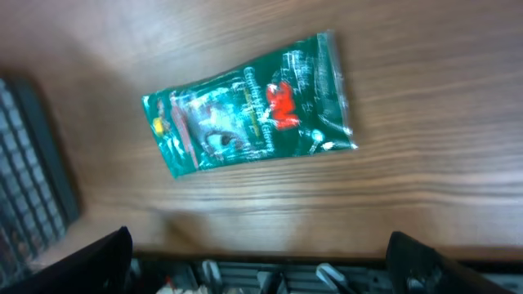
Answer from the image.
Q: Would the tool's pointing direction hit within 2 inches of the green packet? (Y/N)
A: Y
